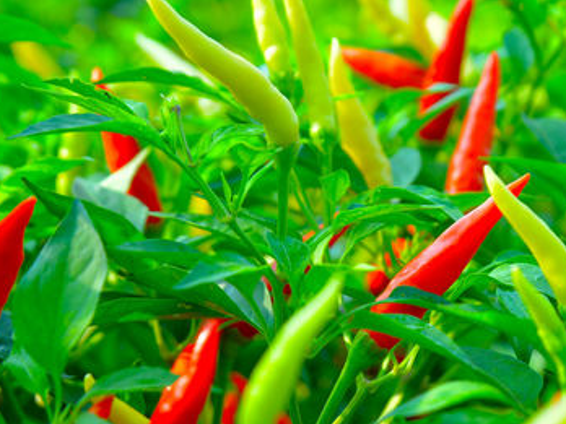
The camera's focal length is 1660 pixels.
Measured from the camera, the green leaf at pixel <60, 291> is 449 millimetres away.
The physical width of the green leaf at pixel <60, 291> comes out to 21 millimetres.
